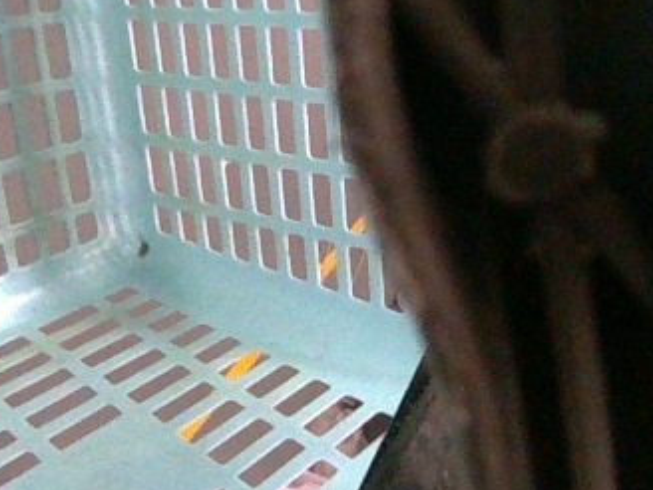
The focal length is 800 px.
- Need depth of the basket located at column 92, row 34 from the camera. Reply in plain English.
- In camera coordinates, the basket located at column 92, row 34 has a depth of 12.7 in.
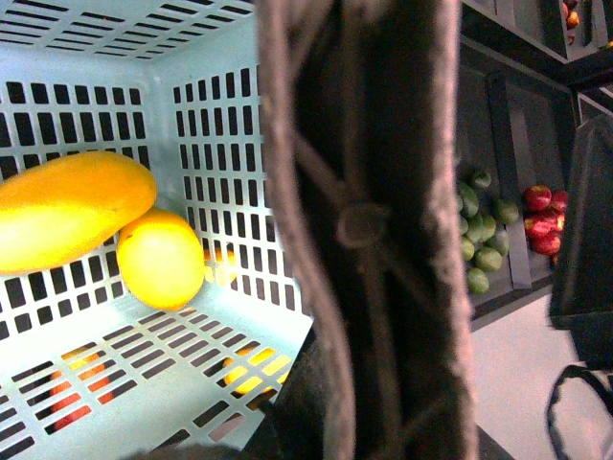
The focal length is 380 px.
- Need depth of pixel column 196, row 72 from the camera. Reply in plain English.
- In camera coordinates, pixel column 196, row 72 has a depth of 11.5 in.
